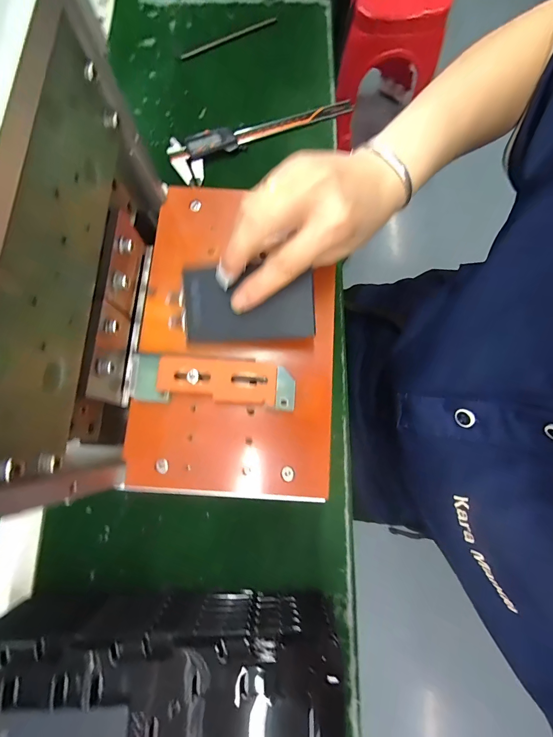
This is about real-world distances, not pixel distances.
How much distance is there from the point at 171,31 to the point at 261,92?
0.511ft

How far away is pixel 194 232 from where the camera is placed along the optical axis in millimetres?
251

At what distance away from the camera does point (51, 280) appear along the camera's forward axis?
14.6cm

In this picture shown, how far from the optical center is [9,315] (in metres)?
0.124

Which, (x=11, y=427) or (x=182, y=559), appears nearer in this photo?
(x=11, y=427)

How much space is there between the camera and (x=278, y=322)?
0.735ft

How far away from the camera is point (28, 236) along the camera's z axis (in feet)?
0.437

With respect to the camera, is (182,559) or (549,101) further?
(182,559)

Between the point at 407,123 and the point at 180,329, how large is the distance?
0.749 feet

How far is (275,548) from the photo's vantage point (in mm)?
338

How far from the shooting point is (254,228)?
0.609ft

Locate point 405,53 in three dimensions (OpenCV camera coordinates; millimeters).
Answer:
(370, -903, 934)

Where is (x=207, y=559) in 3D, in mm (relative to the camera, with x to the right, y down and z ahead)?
(-67, 186, 318)

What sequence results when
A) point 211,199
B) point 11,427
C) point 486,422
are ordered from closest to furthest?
point 11,427, point 486,422, point 211,199

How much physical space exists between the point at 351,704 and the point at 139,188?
466 mm

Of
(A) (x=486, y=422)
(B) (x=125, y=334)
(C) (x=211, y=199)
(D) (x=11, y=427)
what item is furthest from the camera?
(C) (x=211, y=199)

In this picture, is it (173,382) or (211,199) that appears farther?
(211,199)

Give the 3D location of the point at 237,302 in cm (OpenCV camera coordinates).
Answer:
(-2.6, -4.4, 21.6)

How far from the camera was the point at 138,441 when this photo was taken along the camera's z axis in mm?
223

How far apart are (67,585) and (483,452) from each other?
36.8 centimetres

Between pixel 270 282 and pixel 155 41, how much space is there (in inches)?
18.23

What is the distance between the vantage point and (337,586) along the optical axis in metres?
0.310
